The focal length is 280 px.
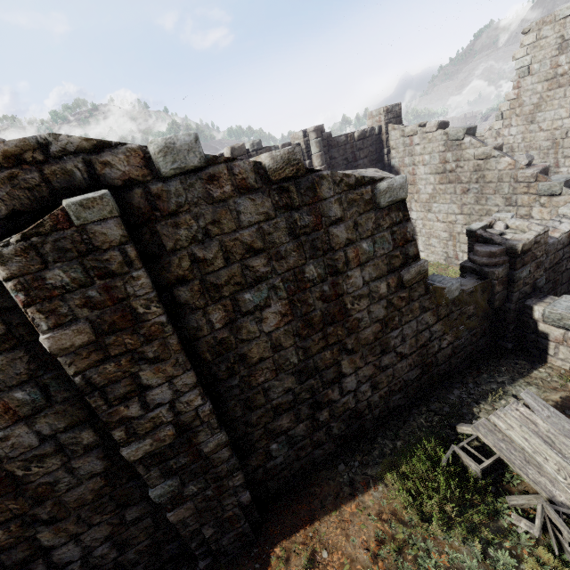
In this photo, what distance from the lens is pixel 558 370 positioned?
24.5 feet

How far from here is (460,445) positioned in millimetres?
5848

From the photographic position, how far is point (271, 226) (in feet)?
14.9

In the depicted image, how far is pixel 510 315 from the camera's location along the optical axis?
7.97 meters

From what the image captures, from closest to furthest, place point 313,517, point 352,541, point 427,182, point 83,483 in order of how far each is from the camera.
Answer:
point 83,483, point 352,541, point 313,517, point 427,182

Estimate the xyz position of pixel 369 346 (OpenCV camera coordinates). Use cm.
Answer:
(186, 135, 630)

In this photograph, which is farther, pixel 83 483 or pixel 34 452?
pixel 83 483

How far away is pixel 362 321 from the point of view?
601 cm

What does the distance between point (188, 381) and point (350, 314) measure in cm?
329

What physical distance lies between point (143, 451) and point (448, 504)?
18.3 feet

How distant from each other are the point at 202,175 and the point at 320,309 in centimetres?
307

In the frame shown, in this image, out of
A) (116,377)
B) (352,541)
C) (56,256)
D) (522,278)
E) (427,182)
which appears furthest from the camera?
(427,182)

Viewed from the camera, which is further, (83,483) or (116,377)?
(83,483)

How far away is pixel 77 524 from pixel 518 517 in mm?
7305

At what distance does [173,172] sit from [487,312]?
8.45 metres

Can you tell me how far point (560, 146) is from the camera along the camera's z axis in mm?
13203

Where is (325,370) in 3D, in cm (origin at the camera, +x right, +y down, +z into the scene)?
(84, 179, 593)

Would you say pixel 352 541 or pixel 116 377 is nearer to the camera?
pixel 116 377

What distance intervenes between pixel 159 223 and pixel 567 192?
1322 cm

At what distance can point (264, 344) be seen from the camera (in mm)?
5105

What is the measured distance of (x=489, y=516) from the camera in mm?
5051

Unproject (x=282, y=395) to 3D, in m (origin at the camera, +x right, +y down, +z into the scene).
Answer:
(-0.04, 2.19, 5.62)

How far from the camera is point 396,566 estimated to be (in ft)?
15.7
